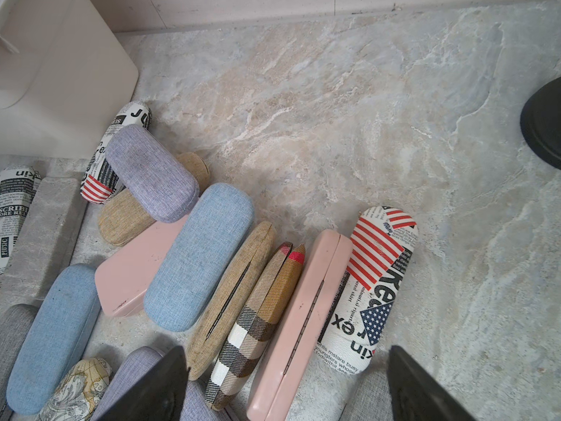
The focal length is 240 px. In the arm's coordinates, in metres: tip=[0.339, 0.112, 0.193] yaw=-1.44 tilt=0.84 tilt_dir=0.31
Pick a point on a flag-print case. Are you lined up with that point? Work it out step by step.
Flag-print case: pixel (374, 280)
Where the gripper would land if it went straight down: (311, 336)
Offset right in the image ≈ 0.058 m
Offset up in the image ≈ 0.045 m
Image right, in the arm's axes = (cos(yaw), sin(yaw)) = (cos(-1.44), sin(-1.44)) = (0.130, -0.991)
Image up, in the arm's axes = (-sin(yaw), cos(yaw)) = (0.991, 0.130)
Move = offset right * image right + offset up * image up = 0.058 * (0.130, -0.991) + 0.045 * (0.991, 0.130) = (0.052, -0.052) m
Target = tip + move = (0.339, 0.112) + (0.052, -0.052) = (0.391, 0.060) m
Length of the move = sqrt(0.052^2 + (-0.052)^2) = 0.074 m
Lined up (within 0.02 m)? 0.074 >= 0.02, so no
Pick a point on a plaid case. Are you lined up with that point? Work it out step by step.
Plaid case: pixel (258, 317)
Where the gripper would land if it went straight down: (311, 336)
Offset right in the image ≈ -0.049 m
Offset up in the image ≈ 0.013 m
Image right, in the arm's axes = (cos(yaw), sin(yaw)) = (cos(-1.44), sin(-1.44)) = (0.130, -0.991)
Image up, in the arm's axes = (-sin(yaw), cos(yaw)) = (0.991, 0.130)
Move = offset right * image right + offset up * image up = -0.049 * (0.130, -0.991) + 0.013 * (0.991, 0.130) = (0.007, 0.050) m
Target = tip + move = (0.339, 0.112) + (0.007, 0.050) = (0.346, 0.162) m
Length of the move = sqrt(0.007^2 + 0.050^2) = 0.050 m
Lined up (within 0.02 m)? 0.050 >= 0.02, so no
